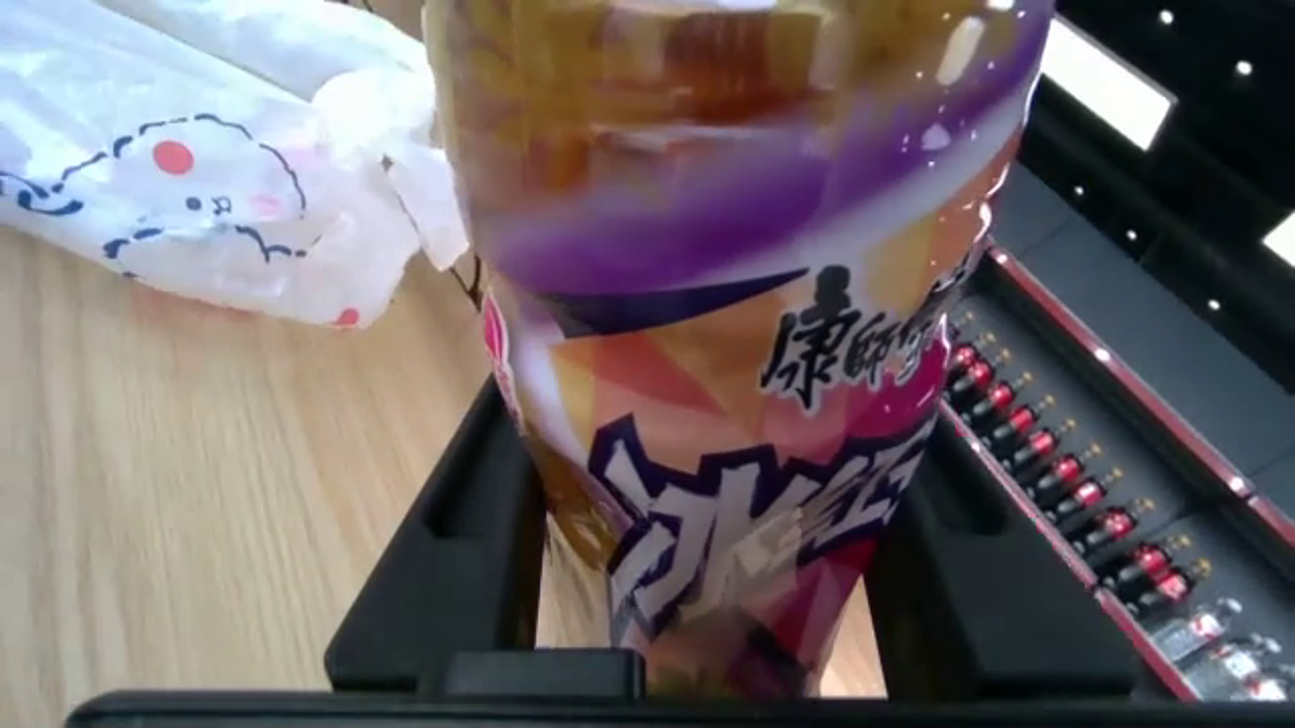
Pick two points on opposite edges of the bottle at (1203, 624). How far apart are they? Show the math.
Actual size ~ 19.7 cm
Endpoints: (1160, 648), (1240, 605)
Size in the image = sqrt((1240 - 1160)**2 + (648 - 605)**2) = 91 px
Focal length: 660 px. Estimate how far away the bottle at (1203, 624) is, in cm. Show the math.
Distance from the camera = focal length * actual size / size in the image = 660 * 19.7 / 91 = 142.9 cm
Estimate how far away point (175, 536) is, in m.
0.213
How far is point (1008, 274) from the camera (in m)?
1.886
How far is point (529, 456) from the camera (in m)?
0.092
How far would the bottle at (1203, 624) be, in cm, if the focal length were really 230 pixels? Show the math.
Distance from the camera = focal length * actual size / size in the image = 230 * 19.7 / 91 = 49.8 cm
